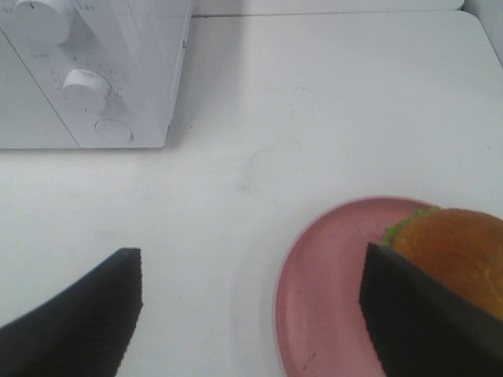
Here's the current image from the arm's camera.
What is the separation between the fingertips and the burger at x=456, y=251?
19.5 centimetres
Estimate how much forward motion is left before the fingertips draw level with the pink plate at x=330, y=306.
17.4 centimetres
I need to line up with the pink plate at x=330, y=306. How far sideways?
Right 7.2 centimetres
